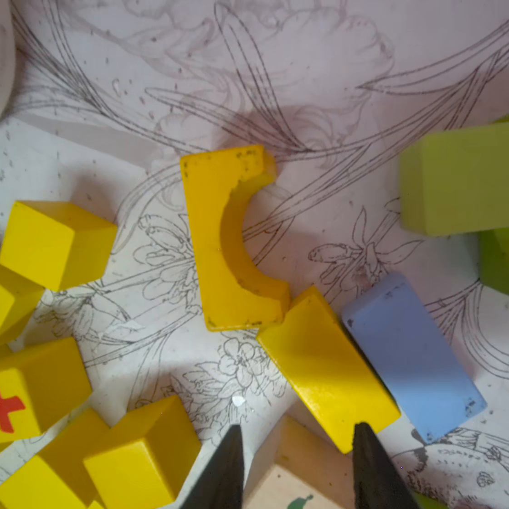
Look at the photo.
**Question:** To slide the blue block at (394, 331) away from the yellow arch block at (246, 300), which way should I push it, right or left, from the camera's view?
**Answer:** right

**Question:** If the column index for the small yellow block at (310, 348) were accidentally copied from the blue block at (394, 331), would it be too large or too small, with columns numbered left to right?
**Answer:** too large

